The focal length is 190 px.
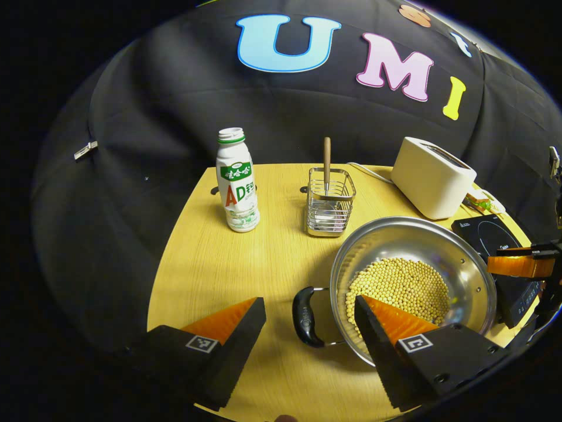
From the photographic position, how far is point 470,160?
667mm

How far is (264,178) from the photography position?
49.0cm

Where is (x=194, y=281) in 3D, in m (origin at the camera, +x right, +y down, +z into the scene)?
(-0.135, 0.116, 0.247)

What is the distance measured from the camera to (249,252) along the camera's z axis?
296 millimetres

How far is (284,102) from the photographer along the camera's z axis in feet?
1.656

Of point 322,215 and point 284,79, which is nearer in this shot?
point 322,215

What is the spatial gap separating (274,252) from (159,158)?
1.768ft

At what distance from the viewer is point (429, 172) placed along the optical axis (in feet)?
1.077

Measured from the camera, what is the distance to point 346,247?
224 mm

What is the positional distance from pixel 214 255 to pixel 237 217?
0.263 feet

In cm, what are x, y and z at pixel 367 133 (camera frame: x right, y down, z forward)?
(31.3, -33.8, 60.3)

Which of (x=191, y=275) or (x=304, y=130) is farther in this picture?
(x=304, y=130)

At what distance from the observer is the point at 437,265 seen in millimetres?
229

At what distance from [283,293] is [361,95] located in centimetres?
68.5

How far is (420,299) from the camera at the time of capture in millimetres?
191

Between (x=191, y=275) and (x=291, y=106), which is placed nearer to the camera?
(x=191, y=275)

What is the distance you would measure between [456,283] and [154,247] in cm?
87.2

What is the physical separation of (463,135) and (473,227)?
828 mm

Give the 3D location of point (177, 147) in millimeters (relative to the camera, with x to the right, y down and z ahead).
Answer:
(-346, -228, 518)

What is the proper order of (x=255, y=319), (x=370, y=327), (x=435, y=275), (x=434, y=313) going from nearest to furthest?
(x=370, y=327)
(x=255, y=319)
(x=434, y=313)
(x=435, y=275)

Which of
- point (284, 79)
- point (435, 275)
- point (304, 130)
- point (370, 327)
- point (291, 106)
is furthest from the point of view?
point (304, 130)

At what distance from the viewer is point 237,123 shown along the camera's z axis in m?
0.528

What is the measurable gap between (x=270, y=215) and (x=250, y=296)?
185 mm
